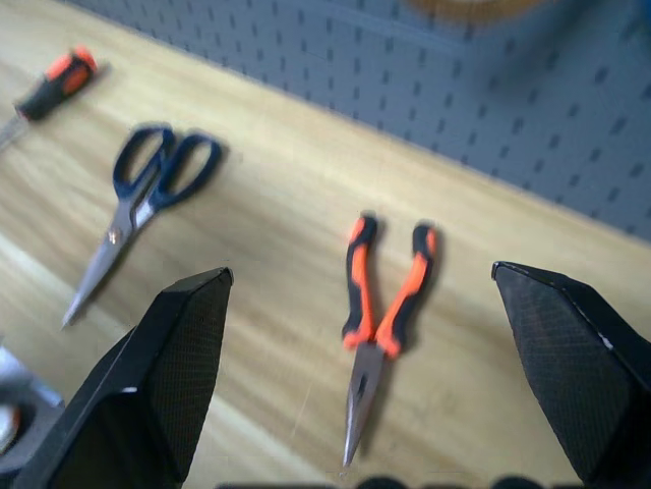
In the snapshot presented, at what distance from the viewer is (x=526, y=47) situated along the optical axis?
8.55 inches

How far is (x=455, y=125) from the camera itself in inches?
11.31

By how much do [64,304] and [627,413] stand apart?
0.309 m

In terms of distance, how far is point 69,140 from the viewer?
0.344 m

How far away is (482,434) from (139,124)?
1.147ft

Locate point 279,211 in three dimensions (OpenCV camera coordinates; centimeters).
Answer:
(-3.1, -2.6, 30.0)

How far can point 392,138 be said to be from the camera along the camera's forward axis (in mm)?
329

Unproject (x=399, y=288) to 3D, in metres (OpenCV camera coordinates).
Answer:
(0.052, 0.028, 0.265)

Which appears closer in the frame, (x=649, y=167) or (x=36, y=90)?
(x=649, y=167)

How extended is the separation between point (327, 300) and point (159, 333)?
0.199 meters

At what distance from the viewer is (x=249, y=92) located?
359 mm

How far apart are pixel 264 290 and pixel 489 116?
0.190 metres

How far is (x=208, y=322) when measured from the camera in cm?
8.7

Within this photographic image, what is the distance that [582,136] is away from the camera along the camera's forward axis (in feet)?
0.791

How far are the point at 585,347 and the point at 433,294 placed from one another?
0.637 feet

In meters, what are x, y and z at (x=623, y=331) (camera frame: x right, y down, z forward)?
(0.051, 0.014, 0.067)

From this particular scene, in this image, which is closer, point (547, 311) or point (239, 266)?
point (547, 311)

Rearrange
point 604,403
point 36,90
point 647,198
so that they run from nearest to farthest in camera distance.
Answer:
point 604,403
point 647,198
point 36,90

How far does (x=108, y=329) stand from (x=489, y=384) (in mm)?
242

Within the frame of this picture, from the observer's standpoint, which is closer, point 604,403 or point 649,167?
point 604,403

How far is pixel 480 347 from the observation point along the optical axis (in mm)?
244

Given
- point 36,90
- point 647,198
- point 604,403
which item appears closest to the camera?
point 604,403

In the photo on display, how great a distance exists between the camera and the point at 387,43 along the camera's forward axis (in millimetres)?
264
